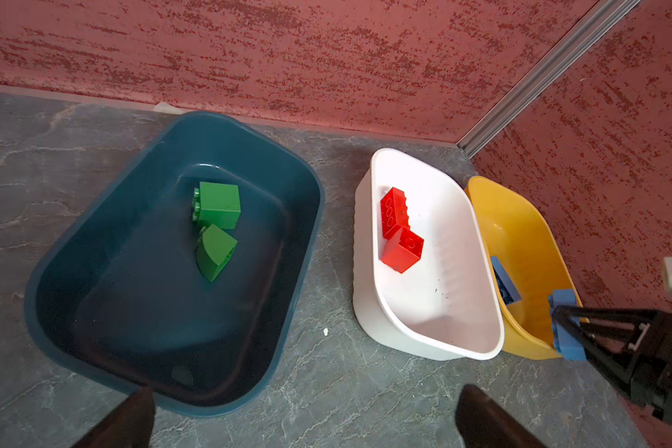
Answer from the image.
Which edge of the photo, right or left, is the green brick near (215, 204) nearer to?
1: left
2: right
1
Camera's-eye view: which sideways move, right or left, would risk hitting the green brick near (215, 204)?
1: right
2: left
2
